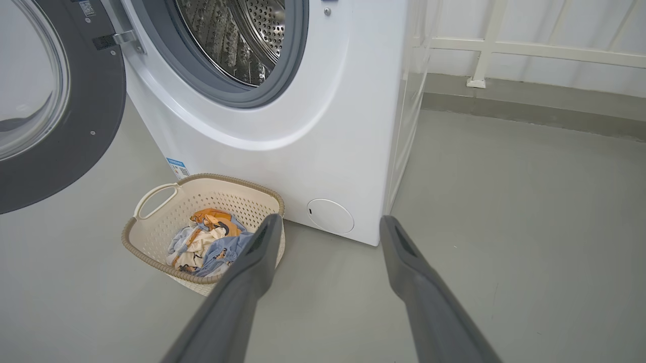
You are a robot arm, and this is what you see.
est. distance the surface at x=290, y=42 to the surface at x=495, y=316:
55 centimeters
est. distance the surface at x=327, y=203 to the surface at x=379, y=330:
24 centimeters
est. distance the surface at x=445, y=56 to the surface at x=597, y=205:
76 centimeters
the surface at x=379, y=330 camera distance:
43 centimeters
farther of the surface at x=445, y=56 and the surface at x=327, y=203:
the surface at x=445, y=56
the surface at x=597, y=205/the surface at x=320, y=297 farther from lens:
the surface at x=597, y=205
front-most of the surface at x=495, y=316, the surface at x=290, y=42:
the surface at x=290, y=42
